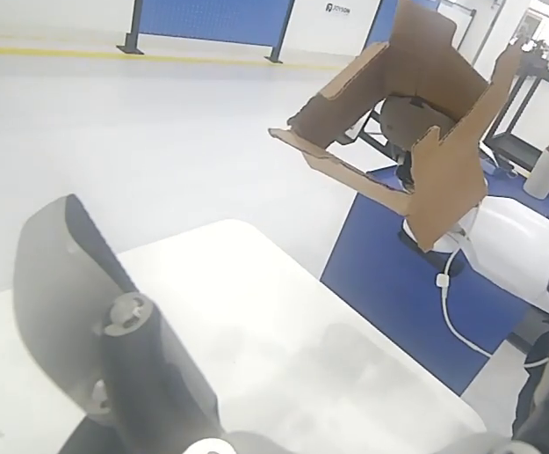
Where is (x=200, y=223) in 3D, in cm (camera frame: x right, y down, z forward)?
(-32.0, -2.0, 197.9)

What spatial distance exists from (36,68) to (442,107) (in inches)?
120.48

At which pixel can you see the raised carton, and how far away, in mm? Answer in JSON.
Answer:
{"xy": [413, 121], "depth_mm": 274}

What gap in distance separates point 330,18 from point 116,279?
472.2cm

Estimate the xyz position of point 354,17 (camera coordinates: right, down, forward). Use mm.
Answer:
(844, -2301, 4402)

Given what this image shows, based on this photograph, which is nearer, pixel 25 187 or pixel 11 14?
pixel 25 187

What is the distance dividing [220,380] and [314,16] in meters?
4.226

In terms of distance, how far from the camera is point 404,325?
0.839 meters

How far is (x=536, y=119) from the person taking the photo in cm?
477.2

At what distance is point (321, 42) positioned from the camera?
4371 millimetres

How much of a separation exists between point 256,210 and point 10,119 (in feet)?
4.079

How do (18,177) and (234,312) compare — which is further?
(18,177)

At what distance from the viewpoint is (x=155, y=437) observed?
69 millimetres

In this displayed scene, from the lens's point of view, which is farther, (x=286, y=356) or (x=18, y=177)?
(x=18, y=177)

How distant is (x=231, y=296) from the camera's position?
2.310ft

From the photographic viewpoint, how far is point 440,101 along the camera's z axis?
243 mm

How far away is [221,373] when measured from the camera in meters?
0.589

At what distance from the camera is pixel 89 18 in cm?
304.4
